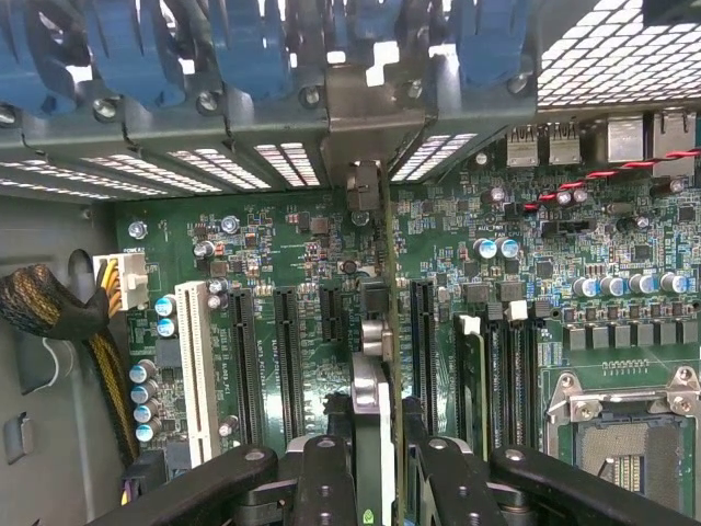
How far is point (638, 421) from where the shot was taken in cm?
20.1

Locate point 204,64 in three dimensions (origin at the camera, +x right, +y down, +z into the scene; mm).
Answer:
(-28, -40, 83)

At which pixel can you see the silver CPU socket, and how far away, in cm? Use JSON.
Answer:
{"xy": [625, 438], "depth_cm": 20.2}

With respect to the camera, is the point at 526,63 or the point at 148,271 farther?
the point at 148,271

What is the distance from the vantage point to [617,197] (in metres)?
0.196

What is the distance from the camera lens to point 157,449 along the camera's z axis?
20.0cm

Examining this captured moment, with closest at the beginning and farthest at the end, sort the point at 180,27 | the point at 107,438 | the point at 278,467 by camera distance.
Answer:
the point at 180,27 < the point at 278,467 < the point at 107,438

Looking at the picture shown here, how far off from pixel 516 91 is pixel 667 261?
6.46 inches

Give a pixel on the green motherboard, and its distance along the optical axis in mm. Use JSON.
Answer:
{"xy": [307, 263], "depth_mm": 196}

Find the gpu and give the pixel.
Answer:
(372, 393)

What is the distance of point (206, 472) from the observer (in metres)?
0.091

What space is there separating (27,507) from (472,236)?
19.7cm

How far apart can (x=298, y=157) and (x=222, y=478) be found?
80mm

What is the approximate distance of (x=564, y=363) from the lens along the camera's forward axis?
0.659 ft

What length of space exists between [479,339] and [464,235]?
4.9 centimetres

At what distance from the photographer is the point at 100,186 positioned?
0.144 meters

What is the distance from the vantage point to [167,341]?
19.3 cm

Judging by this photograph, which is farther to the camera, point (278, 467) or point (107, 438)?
point (107, 438)

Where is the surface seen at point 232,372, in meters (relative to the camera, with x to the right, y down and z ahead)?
(-0.054, 0.048, 0.199)

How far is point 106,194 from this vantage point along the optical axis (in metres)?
0.164
